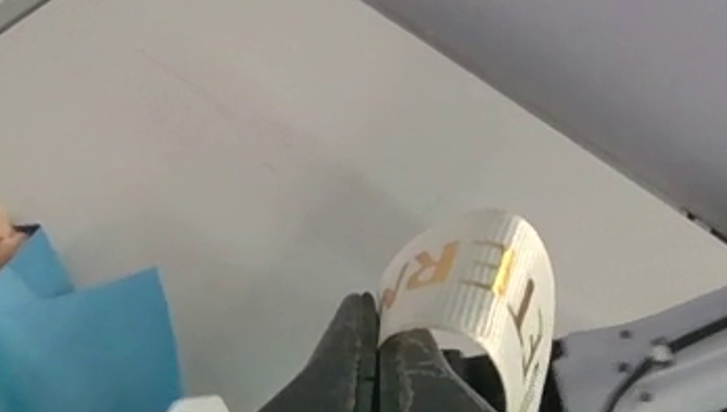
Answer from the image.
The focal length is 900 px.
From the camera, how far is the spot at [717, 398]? 440 mm
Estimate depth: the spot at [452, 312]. 127 mm
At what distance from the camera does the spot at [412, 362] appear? 110 mm
